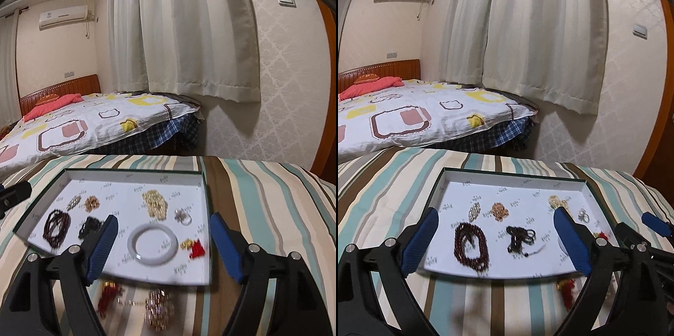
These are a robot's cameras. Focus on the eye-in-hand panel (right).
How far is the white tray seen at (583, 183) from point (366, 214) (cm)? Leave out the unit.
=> 47.1
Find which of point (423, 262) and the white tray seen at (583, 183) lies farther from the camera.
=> white tray seen at (583, 183)
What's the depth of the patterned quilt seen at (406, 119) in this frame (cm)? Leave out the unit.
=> 53.7
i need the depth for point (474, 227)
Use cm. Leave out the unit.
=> 23.4
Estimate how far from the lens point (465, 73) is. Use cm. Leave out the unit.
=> 110.0
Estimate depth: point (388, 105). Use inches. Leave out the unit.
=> 24.5
